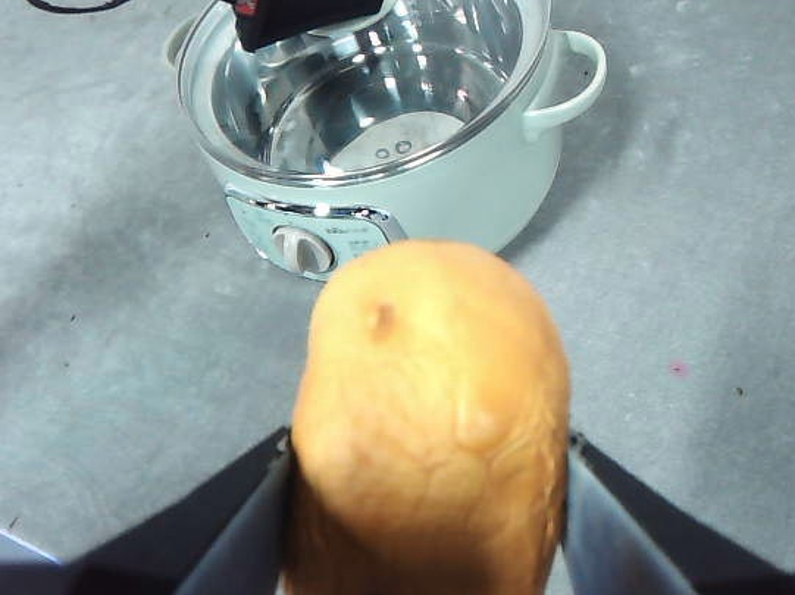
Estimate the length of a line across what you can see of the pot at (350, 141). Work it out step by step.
Real size ≈ 23.6 cm
Edge pixels: (207, 157), (604, 76)
Size in pixels = √((604 - 207)² + (157 - 76)²) = 405 px
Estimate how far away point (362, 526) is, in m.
0.101
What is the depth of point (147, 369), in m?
0.484
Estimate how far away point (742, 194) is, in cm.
46.3
